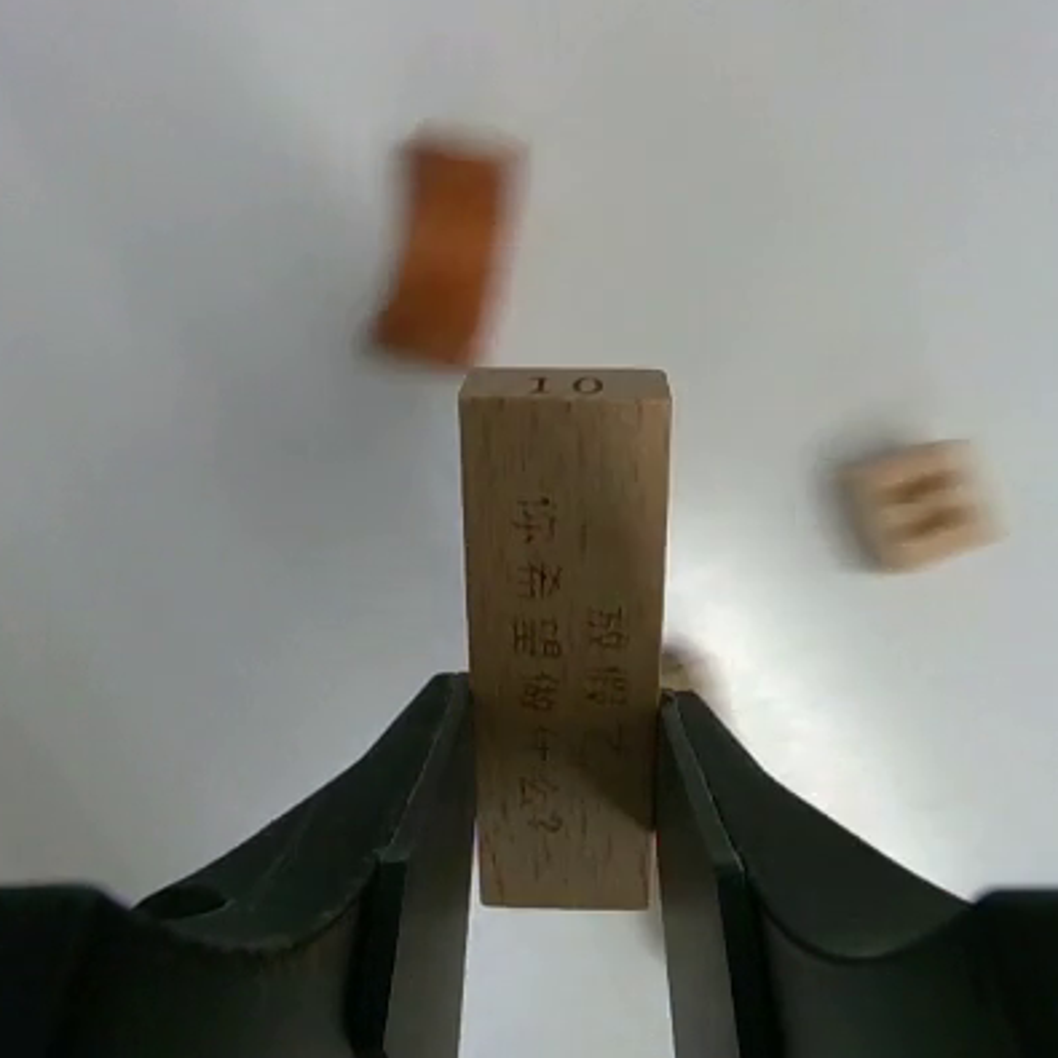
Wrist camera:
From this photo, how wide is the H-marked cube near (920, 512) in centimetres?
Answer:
My estimate is 3.7cm.
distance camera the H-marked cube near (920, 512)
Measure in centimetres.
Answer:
Close to 29.5cm.
